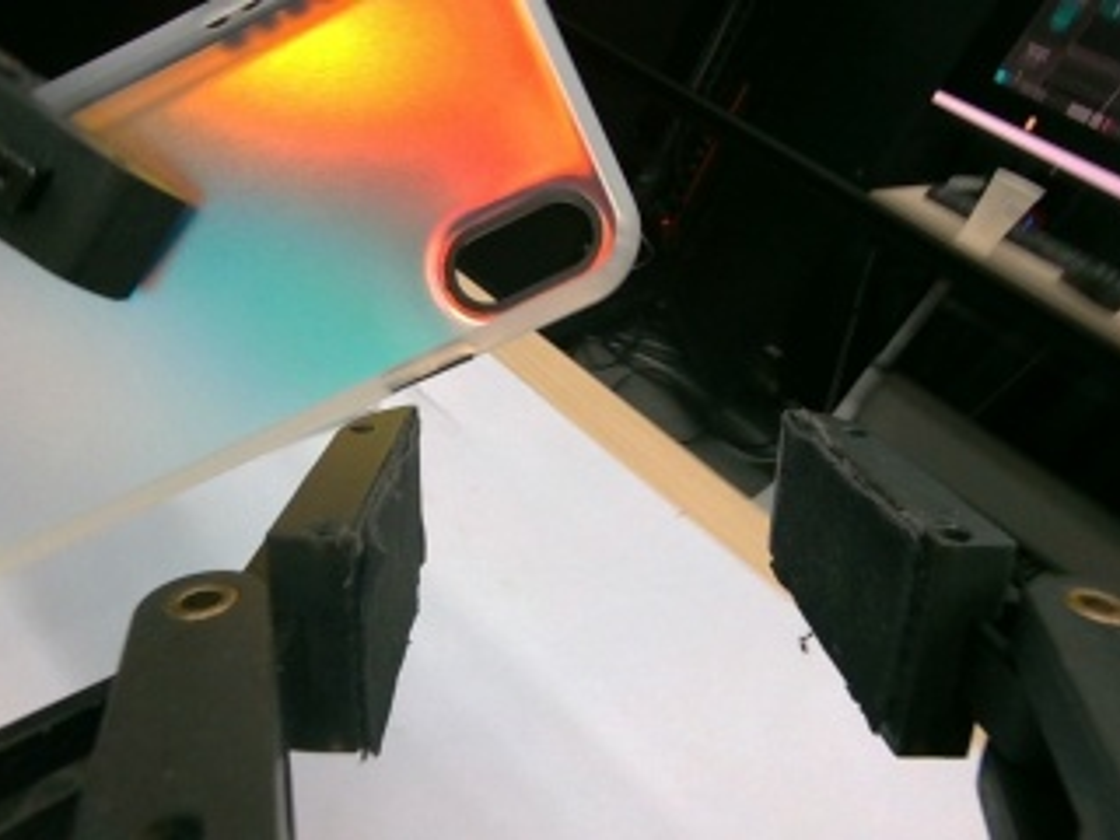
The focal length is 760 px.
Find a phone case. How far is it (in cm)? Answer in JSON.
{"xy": [372, 131], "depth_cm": 13.3}
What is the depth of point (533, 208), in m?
0.13
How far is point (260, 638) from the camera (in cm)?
6.1
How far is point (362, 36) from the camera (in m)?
0.13
